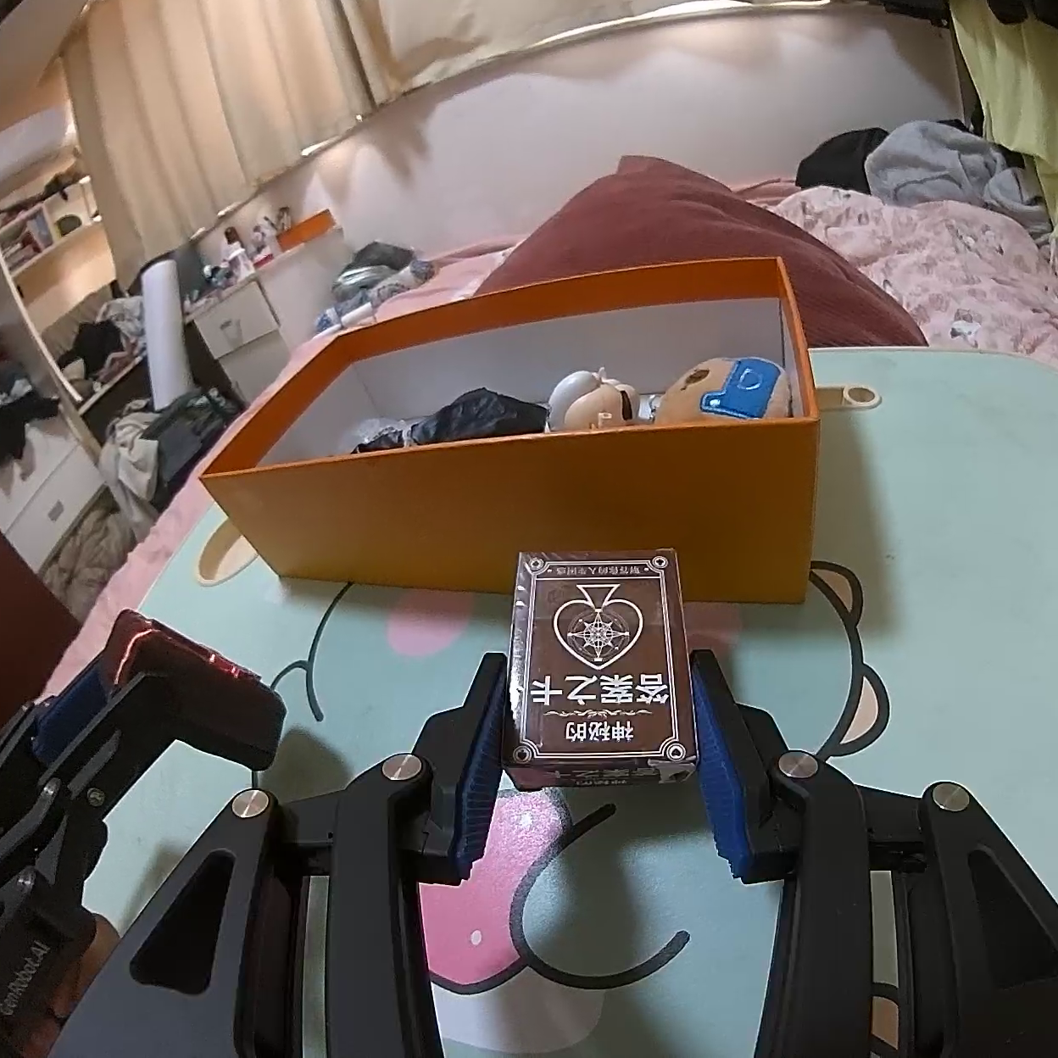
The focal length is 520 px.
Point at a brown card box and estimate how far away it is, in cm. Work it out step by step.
Position in the image: (599, 684)
Edge pixels: (510, 671), (688, 666)
Size in the image = √((688 - 510)² + (671 - 666)²) = 178 px
Physical size ≈ 3.9 cm
Distance = focal length · physical size / size in the image = 520 · 3.9 / 178 = 11.4 cm
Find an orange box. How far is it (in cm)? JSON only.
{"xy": [722, 493], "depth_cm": 12.5}
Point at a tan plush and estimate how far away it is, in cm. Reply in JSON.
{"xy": [708, 378], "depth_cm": 19.2}
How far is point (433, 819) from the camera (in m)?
0.068
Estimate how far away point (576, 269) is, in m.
0.301
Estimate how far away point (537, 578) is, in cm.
12.6
